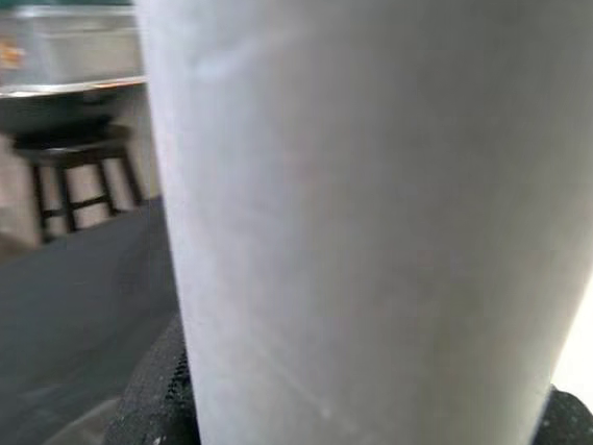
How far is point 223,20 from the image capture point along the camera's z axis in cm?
4.4

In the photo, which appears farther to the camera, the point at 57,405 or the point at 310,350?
the point at 57,405

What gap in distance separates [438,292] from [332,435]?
2.7 centimetres

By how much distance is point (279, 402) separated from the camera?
5.9cm

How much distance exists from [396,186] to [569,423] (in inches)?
1.91

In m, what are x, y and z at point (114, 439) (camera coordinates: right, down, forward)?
(-0.026, 0.031, 0.058)

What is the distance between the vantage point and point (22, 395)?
23.5cm

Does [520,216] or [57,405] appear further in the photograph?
[57,405]

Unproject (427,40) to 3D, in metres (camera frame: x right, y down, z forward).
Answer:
(0.013, -0.018, 0.042)

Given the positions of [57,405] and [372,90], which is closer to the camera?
[372,90]

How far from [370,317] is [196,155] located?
2.9 cm

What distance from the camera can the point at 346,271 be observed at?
0.050m

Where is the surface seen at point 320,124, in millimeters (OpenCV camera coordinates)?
(3, -10, 45)

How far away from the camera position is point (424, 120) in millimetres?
44

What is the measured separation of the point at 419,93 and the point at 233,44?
0.020 meters

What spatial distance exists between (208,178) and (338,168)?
0.016m

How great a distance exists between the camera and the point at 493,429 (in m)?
0.061

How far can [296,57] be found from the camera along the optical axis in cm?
4.3

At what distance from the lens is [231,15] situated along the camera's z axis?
44 mm

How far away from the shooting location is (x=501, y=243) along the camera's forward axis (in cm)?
4.9

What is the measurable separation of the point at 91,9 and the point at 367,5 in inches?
40.61
